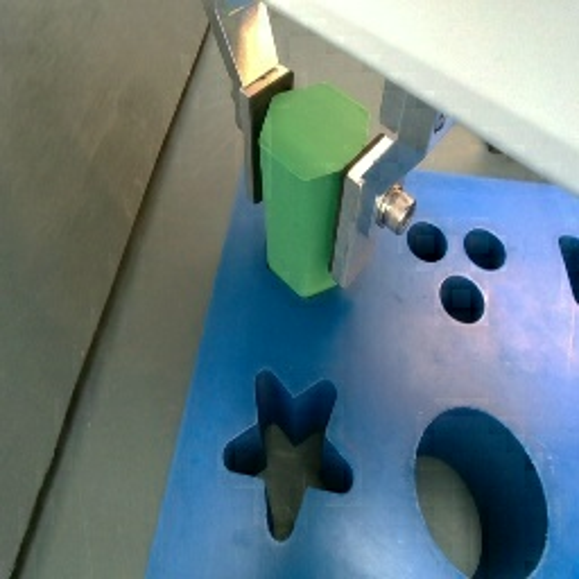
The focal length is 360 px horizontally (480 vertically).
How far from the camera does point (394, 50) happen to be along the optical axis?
0.07 metres

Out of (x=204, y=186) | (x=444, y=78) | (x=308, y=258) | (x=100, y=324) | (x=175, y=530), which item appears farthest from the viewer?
(x=204, y=186)

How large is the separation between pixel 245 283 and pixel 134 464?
0.09 meters

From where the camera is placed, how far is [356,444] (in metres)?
0.13

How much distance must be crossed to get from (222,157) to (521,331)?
0.714 ft

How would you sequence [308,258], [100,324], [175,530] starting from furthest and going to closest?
[100,324], [308,258], [175,530]

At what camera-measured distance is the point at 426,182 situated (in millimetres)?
189

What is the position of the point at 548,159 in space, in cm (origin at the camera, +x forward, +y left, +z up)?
(6.2, -4.7, 1.8)

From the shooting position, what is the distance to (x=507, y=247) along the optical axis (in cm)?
16.7

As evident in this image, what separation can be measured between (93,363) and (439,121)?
0.20 metres

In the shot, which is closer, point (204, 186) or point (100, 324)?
point (100, 324)

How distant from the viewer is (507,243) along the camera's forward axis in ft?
0.55

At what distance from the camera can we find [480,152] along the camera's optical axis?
27.3 cm

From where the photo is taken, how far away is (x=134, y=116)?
264mm

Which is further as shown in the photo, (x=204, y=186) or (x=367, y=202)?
(x=204, y=186)

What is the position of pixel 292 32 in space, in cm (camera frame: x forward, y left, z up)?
(34.8, -1.0, 19.3)

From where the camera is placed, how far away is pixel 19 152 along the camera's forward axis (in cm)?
19.4

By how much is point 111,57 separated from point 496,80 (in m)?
0.27

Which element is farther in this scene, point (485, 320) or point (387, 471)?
point (485, 320)

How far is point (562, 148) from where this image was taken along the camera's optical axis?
6.0 cm

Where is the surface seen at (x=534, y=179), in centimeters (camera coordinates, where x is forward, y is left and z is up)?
(25.6, -18.4, 6.1)

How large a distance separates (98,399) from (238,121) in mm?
140

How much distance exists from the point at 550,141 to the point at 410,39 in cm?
3.0
